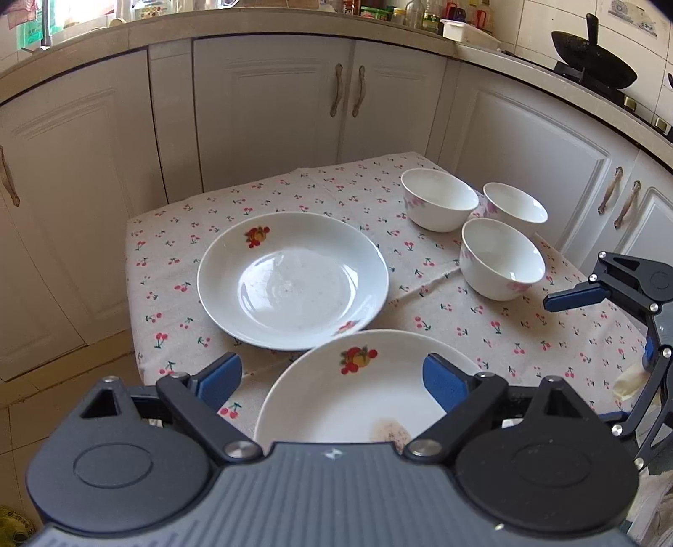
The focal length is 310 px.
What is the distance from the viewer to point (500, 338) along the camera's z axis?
0.292 m

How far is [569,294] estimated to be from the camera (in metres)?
0.194

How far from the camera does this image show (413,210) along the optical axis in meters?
0.392

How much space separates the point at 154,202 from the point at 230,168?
190 mm

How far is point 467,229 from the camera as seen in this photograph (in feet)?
1.100

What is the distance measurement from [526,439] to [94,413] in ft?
0.374

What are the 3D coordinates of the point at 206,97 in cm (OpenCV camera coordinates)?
(-25.6, -37.4, 51.6)

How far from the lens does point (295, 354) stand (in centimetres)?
26.0

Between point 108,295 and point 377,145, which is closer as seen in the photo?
point 108,295

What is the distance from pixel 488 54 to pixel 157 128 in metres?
0.841

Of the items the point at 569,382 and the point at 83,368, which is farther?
the point at 83,368

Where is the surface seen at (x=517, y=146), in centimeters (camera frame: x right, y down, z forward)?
(52.5, -38.8, 72.3)

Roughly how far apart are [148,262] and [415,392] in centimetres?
31.8

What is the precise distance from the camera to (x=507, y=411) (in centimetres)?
8.8

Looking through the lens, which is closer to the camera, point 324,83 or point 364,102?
point 324,83

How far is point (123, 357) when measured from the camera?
0.791 m

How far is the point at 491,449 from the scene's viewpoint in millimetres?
53

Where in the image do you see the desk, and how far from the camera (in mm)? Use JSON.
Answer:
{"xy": [155, 357], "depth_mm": 244}
